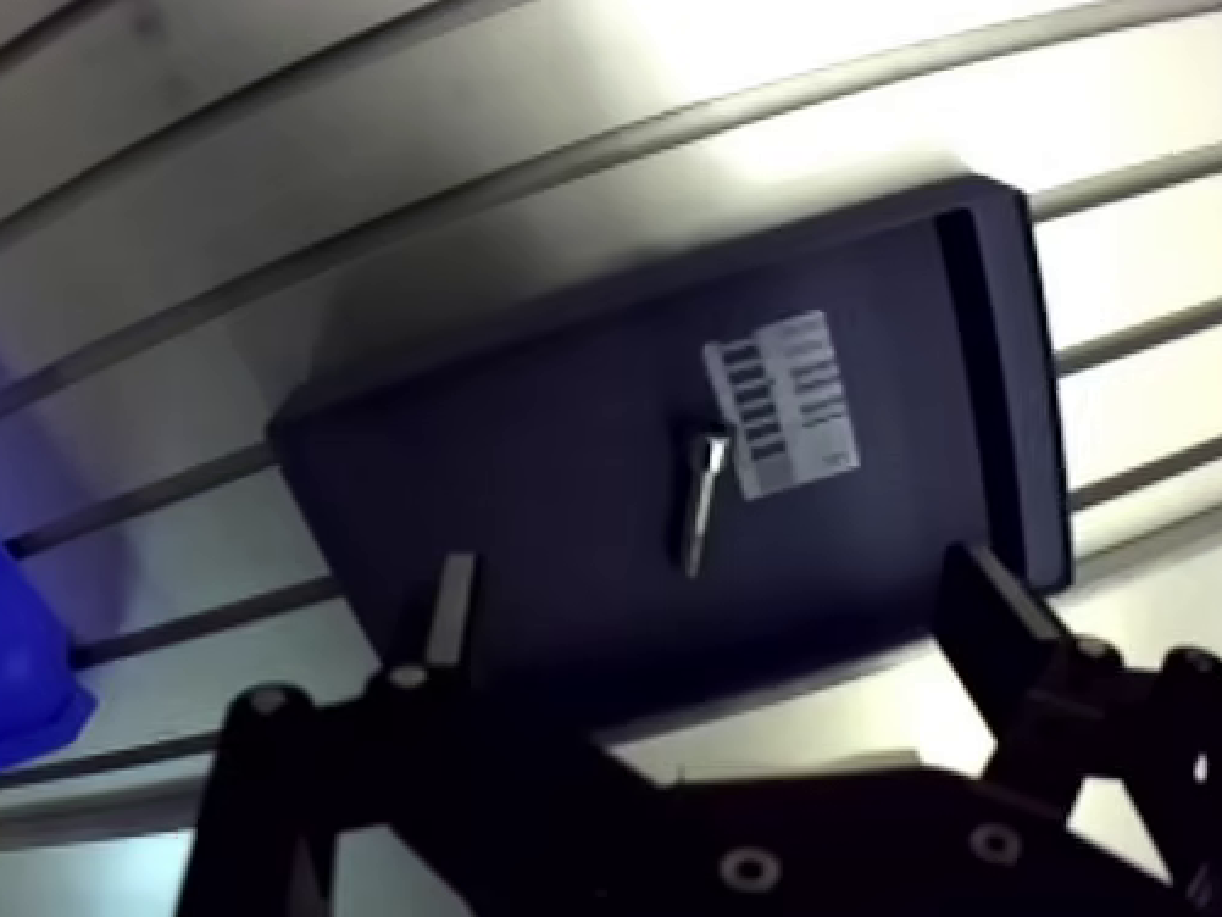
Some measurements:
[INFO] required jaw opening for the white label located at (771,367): 34 mm
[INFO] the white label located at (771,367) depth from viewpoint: 254 mm
